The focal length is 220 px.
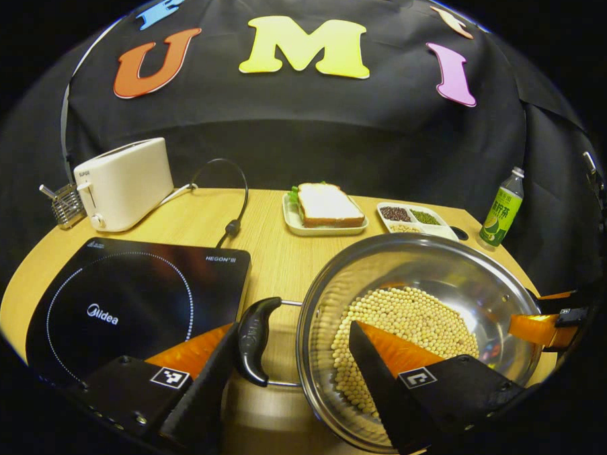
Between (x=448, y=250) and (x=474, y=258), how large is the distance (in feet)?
0.131

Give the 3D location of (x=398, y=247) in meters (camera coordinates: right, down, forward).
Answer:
(0.104, 0.024, 0.218)

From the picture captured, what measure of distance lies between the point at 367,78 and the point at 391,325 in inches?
23.87

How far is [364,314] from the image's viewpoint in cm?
18.9

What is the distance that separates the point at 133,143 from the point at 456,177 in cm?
90.0

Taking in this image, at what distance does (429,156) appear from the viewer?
0.520m

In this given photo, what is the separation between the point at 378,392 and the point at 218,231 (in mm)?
329

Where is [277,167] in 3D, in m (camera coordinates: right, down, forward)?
(-0.067, -0.180, 0.546)

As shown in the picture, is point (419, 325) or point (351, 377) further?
point (419, 325)

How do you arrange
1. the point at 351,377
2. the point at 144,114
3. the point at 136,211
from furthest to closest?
the point at 144,114
the point at 136,211
the point at 351,377

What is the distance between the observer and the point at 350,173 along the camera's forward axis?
564 millimetres

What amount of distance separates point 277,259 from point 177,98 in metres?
0.555

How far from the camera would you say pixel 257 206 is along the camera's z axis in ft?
1.376

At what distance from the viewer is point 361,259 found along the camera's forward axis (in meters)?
0.202

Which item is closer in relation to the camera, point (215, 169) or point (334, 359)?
point (334, 359)

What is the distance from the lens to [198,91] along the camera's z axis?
0.405m

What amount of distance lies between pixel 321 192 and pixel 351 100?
318 millimetres

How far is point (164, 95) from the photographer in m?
0.388

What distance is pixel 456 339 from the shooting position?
0.153m

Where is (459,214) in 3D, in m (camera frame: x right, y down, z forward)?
(0.412, -0.043, 0.458)

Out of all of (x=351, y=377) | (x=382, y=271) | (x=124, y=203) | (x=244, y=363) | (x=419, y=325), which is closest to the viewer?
(x=244, y=363)

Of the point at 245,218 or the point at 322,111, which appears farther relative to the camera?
the point at 322,111

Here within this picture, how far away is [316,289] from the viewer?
6.15 inches
